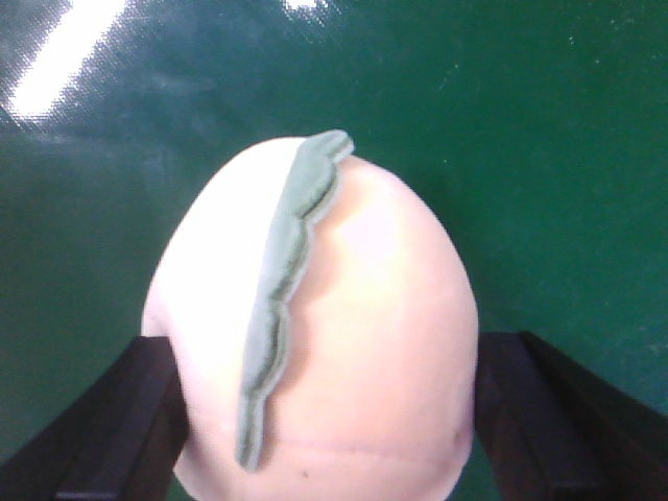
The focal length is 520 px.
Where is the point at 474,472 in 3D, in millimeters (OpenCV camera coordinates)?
(45, 77, 168)

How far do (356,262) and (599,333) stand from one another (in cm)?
10.4

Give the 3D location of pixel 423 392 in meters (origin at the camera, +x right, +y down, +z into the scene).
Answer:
(0.016, 0.029, 0.093)

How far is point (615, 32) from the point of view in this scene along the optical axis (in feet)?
0.506

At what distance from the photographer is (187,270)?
0.331 feet

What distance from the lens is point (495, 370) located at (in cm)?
9.7

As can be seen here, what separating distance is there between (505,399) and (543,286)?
0.077 metres

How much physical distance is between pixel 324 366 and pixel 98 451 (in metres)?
0.036

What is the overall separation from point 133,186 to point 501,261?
0.390 feet

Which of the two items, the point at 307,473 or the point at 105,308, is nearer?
the point at 307,473

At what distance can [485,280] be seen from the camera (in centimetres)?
16.2

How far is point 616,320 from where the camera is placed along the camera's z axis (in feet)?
0.526

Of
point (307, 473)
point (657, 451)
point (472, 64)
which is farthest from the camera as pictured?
point (472, 64)

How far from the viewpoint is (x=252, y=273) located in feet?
0.304

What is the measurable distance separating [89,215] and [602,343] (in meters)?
0.168

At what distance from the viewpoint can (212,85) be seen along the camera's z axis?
0.161 meters

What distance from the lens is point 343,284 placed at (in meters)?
0.093

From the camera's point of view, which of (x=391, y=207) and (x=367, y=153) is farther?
(x=367, y=153)

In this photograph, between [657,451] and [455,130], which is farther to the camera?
[455,130]

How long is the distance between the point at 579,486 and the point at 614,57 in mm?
131

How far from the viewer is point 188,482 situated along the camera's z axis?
10.3 centimetres

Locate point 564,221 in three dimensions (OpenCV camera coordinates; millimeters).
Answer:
(69, -4, 156)

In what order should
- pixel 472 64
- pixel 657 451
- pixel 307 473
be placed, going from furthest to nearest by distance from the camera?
pixel 472 64
pixel 307 473
pixel 657 451
